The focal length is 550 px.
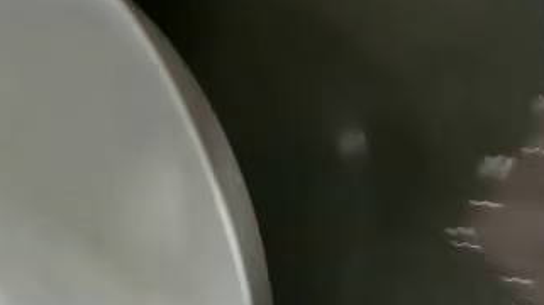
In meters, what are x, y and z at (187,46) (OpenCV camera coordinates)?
(-0.021, -0.026, 0.136)

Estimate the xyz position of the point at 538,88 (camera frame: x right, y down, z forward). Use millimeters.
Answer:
(54, -13, 112)

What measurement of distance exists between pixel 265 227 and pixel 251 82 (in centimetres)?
3.7

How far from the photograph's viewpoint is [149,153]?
119mm

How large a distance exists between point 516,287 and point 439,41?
0.056 meters

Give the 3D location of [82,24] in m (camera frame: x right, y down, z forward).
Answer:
(-0.042, -0.028, 0.120)

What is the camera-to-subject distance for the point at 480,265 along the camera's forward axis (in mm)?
123

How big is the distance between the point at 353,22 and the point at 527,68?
0.037 meters

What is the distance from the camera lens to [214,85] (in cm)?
13.6

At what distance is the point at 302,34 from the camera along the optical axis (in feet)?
0.412

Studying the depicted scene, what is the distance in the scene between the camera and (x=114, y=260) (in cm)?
12.8

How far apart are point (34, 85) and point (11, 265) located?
0.164 ft

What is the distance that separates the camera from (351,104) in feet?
0.410

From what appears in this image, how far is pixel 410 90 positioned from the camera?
12.0cm

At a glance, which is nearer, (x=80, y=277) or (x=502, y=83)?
(x=502, y=83)

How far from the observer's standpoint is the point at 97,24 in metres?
0.118

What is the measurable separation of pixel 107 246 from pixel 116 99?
0.035 m

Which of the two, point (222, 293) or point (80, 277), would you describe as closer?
point (222, 293)

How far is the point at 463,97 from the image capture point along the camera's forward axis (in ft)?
0.383
